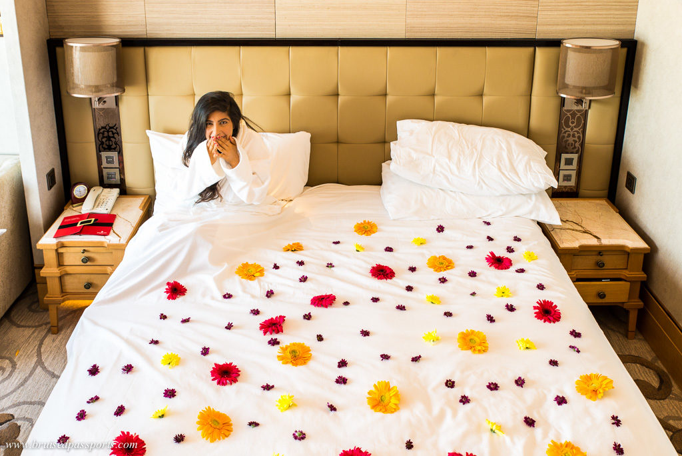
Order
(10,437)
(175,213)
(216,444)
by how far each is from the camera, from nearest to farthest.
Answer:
1. (216,444)
2. (10,437)
3. (175,213)

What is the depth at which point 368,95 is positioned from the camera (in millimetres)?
3336

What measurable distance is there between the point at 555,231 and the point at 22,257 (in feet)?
8.98

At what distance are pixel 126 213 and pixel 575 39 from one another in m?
2.46

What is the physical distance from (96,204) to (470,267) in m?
1.92

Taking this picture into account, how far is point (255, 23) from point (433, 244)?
1481mm

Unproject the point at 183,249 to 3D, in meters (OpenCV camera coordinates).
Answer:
(-0.66, 0.09, 2.67)

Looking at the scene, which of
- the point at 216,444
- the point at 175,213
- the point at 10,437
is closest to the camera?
the point at 216,444

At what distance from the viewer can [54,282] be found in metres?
3.05

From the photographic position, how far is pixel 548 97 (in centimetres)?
332

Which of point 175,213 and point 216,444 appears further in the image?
point 175,213

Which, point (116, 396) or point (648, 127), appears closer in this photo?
point (116, 396)

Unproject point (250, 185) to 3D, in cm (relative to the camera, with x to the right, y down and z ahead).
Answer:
(-42, -20, 291)

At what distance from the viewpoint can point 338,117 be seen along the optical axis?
3.37 meters

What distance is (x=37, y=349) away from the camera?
2973 millimetres

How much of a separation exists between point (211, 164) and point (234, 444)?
1470 mm

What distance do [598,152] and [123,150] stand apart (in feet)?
8.37

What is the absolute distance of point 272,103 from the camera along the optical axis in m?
3.32

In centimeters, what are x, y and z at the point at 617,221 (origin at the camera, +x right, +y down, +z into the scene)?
(140, -3, 322)

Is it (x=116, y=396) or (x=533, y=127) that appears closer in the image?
(x=116, y=396)

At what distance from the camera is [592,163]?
11.3 feet

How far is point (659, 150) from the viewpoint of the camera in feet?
9.98

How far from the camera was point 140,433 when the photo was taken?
1.79 meters
